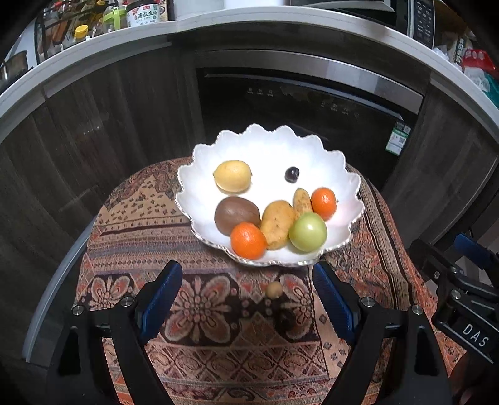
**Question:** If this scene were split into depth-ordered layers for compositing, would the layer for the pale round longan-like fruit at (273, 290) sit above the layer for the dark dishwasher?
**Answer:** yes

**Question:** If a depth map placed the green apple at the distance where the dark grape at (292, 173) really is, would the mapped distance for the green apple be too high or too low?
**Answer:** too high

**Question:** With two side-by-side cameras at this spot, which would have the smaller pixel offset between views: the dark grape at (292, 173) or the green apple?
**Answer:** the dark grape

